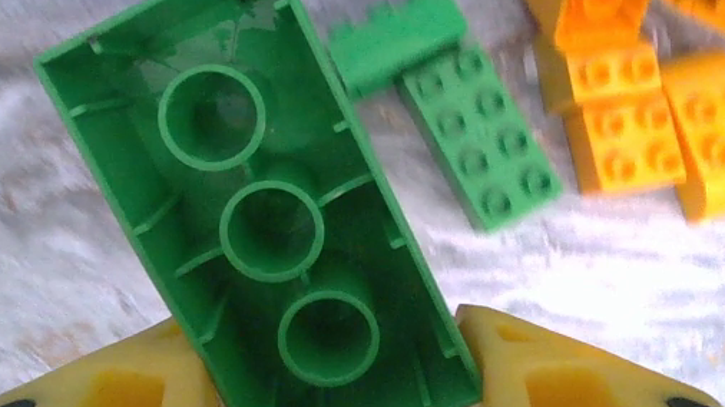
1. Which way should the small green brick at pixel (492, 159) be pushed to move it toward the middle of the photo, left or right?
left
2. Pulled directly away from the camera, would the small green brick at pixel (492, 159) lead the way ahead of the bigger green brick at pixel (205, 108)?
yes
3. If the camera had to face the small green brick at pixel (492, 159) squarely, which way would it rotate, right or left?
right
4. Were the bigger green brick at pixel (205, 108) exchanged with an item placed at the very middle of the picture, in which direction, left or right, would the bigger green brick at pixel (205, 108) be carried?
right
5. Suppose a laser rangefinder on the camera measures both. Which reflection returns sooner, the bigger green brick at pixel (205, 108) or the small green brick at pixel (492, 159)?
the bigger green brick
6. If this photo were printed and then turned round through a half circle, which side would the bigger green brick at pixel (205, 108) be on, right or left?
right
